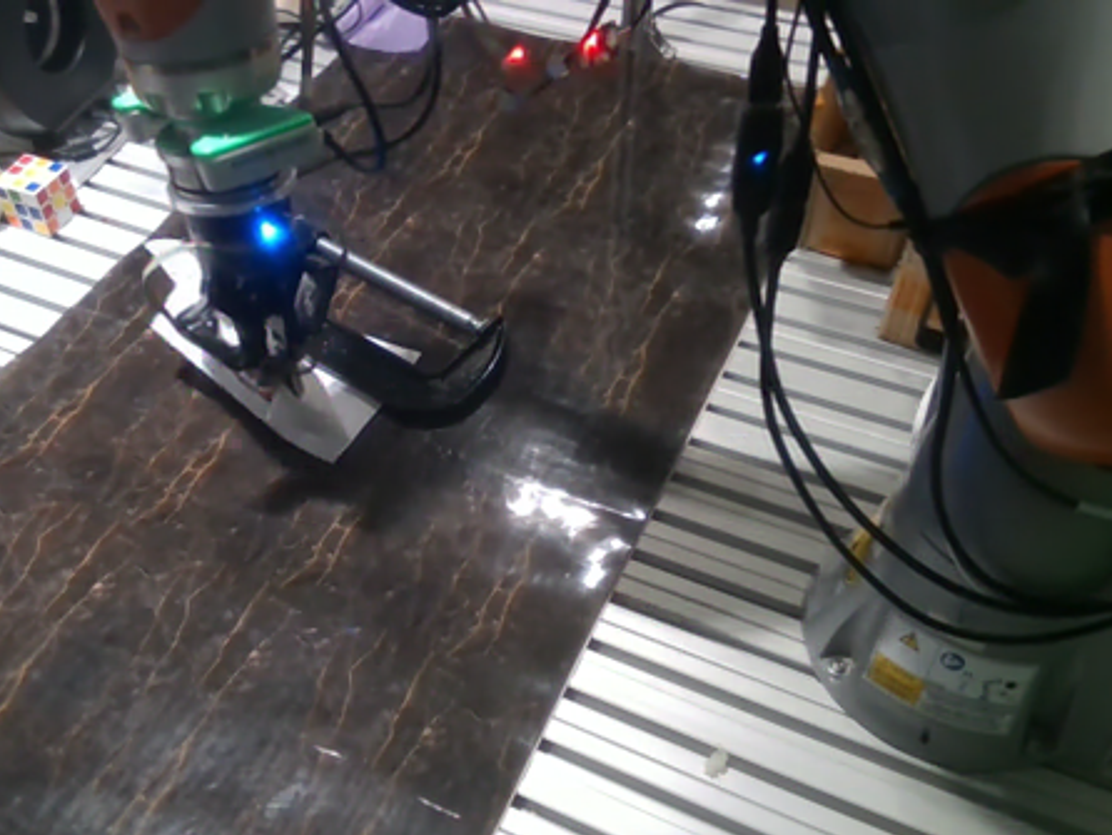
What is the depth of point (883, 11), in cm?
47.5
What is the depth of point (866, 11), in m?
0.485
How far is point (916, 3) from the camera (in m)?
0.461
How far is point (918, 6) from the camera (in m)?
0.461
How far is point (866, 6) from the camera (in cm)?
48.2
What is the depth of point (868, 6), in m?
0.481
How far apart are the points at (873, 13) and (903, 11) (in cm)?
1.6
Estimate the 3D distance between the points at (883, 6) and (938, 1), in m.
0.025
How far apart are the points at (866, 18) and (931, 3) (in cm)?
3.6
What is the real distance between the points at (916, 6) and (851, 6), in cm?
3.8
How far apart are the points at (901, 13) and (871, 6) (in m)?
0.015
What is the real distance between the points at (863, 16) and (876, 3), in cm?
1.3
